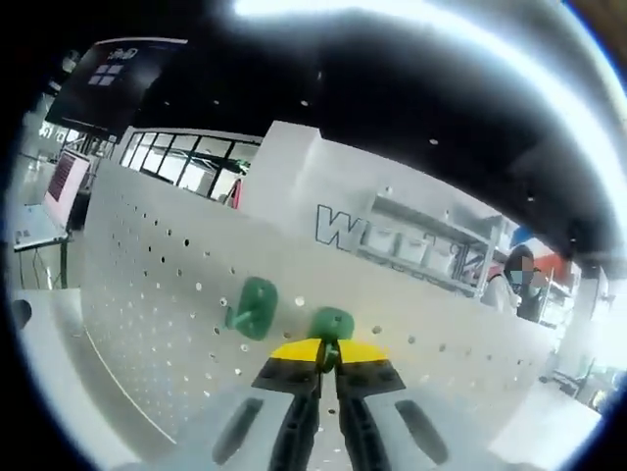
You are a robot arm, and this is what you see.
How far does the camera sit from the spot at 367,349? 3.6 inches
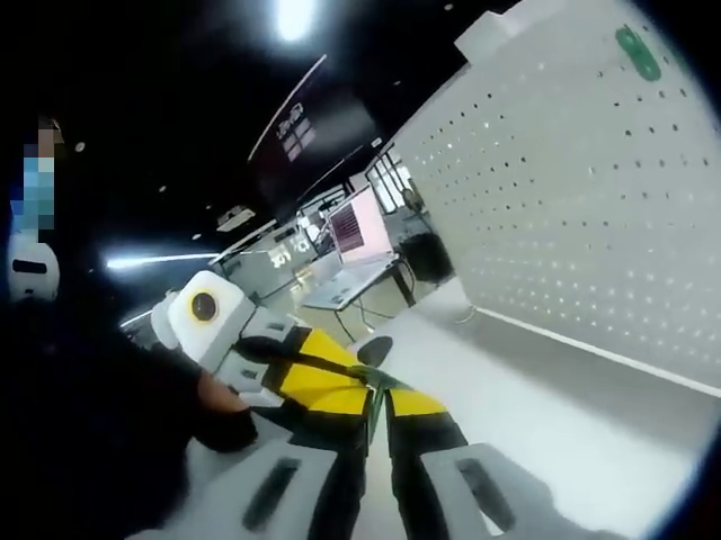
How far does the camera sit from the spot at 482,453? 1.9 inches
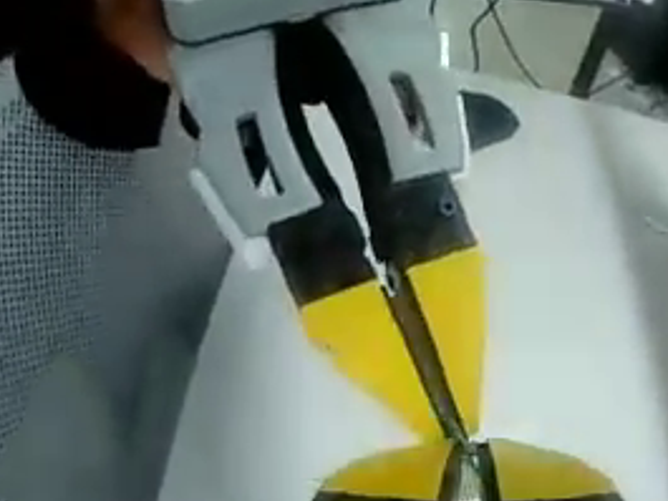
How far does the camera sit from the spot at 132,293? 11.8 inches
